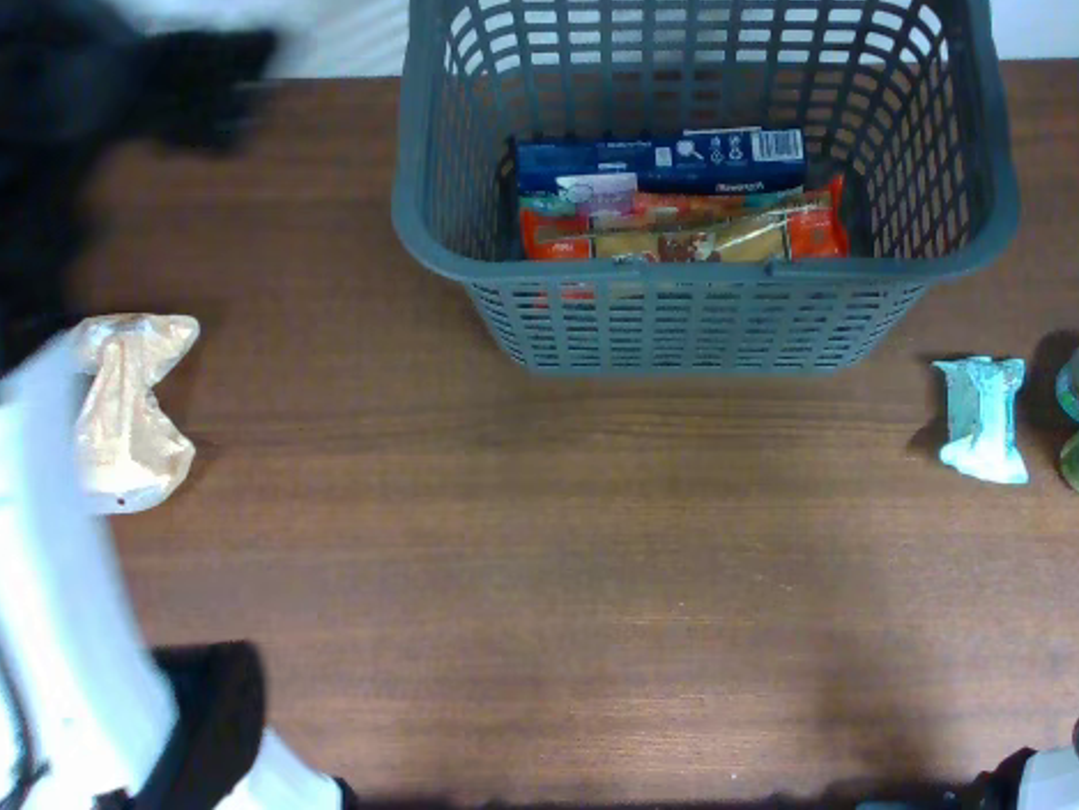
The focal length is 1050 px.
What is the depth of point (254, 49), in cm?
48.8
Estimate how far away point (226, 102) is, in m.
0.497
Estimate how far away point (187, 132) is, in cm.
48.3
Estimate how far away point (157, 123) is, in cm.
48.0
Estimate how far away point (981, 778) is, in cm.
72.4
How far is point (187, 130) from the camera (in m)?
0.483
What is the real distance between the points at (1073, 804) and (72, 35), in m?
0.648
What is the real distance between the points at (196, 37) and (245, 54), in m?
0.034
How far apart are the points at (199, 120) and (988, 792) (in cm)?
63.0
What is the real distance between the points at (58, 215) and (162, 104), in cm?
15.2
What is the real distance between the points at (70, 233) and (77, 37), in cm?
10.8
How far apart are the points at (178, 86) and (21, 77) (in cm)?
11.8
